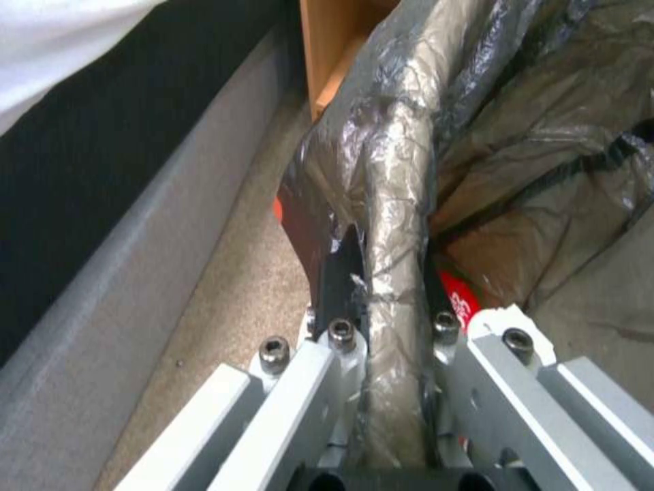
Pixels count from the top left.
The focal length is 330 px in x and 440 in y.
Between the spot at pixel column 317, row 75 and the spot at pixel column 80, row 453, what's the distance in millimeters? Approx. 577 millimetres.
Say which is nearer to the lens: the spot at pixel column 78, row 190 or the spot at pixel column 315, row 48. The spot at pixel column 78, row 190.
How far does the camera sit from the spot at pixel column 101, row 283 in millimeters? Approx. 377 millimetres.
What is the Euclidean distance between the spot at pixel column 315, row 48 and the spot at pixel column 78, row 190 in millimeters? Approx. 430 millimetres.
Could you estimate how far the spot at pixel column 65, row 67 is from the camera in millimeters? Approx. 271 millimetres.
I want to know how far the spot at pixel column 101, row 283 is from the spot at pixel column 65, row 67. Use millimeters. Approx. 181 millimetres.
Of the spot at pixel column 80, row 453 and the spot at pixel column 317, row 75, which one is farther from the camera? The spot at pixel column 317, row 75.
